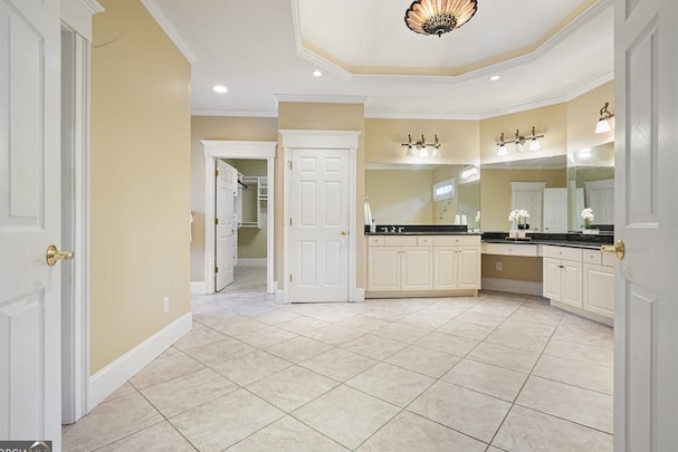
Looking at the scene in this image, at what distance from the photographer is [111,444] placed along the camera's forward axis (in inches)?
54.4

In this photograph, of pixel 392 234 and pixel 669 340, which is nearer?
pixel 669 340

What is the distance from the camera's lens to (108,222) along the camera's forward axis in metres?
1.81

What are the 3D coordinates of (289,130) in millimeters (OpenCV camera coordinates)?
(-645, -1260, 3831)

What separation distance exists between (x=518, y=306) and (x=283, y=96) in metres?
4.09

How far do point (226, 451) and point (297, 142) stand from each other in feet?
10.7

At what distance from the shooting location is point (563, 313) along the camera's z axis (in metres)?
3.52

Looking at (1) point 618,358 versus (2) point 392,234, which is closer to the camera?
(1) point 618,358

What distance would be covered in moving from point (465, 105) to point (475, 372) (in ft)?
12.1

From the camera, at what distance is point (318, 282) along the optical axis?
390 cm

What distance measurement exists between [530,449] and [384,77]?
3.56 m

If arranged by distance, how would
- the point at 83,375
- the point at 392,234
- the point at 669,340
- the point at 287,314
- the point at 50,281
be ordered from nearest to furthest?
the point at 669,340 → the point at 50,281 → the point at 83,375 → the point at 287,314 → the point at 392,234

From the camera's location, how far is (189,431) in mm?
1472

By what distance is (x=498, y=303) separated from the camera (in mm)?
3926

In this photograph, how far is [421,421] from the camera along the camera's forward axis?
5.09 feet

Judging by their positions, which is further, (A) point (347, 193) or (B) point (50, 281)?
(A) point (347, 193)

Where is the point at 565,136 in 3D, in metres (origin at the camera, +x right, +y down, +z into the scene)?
(3.12, -1.23, 4.03)

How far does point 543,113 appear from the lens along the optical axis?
418 cm

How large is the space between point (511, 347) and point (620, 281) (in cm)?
171

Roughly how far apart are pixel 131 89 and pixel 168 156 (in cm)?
60

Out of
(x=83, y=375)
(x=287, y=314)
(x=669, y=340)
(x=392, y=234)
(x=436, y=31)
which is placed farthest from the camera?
(x=392, y=234)

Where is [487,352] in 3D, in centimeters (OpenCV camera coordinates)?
(123, 104, 242)

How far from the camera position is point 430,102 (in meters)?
4.15
